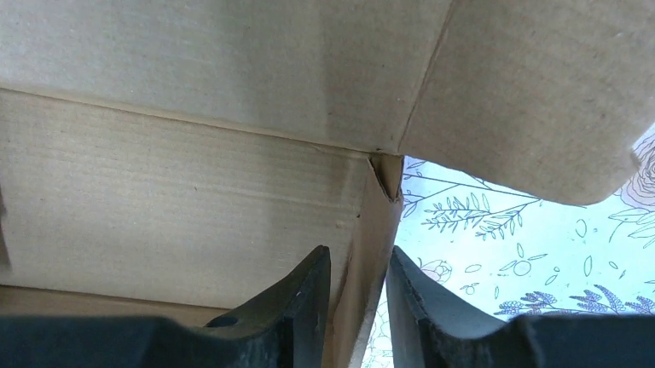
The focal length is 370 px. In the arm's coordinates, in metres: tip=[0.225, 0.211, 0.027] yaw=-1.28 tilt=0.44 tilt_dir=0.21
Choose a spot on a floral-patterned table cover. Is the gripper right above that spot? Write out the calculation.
Floral-patterned table cover: at (530, 255)
Where the gripper would land: (357, 253)
Gap right in the picture ≈ 0.087 m
Gap up in the picture ≈ -0.021 m
Picture right, in the arm's axes = (cos(yaw), sin(yaw)) = (cos(-1.28), sin(-1.28)) = (0.287, -0.958)
Picture up, in the arm's axes = (-sin(yaw), cos(yaw)) = (0.958, 0.287)
Move = gap right * picture right + gap up * picture up = 0.087 * (0.287, -0.958) + (-0.021) * (0.958, 0.287) = (0.005, -0.089) m
New position = tip + move = (0.225, 0.211) + (0.005, -0.089) = (0.230, 0.122) m
Distance to move = sqrt(0.005^2 + (-0.089)^2) = 0.089 m
Lined up (within 0.02 m)? 0.089 >= 0.02, so no
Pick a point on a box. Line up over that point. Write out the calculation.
Box: at (236, 166)
Where the gripper would land: (357, 253)
Gap right in the picture ≈ -0.049 m
Gap up in the picture ≈ 0.031 m
Picture right, in the arm's axes = (cos(yaw), sin(yaw)) = (cos(-1.28), sin(-1.28)) = (0.287, -0.958)
Picture up, in the arm's axes = (-sin(yaw), cos(yaw)) = (0.958, 0.287)
Move = gap right * picture right + gap up * picture up = -0.049 * (0.287, -0.958) + 0.031 * (0.958, 0.287) = (0.016, 0.056) m
New position = tip + move = (0.225, 0.211) + (0.016, 0.056) = (0.241, 0.267) m
Distance to move = sqrt(0.016^2 + 0.056^2) = 0.058 m
Lined up before moving (within 0.02 m)? 0.058 >= 0.02, so no
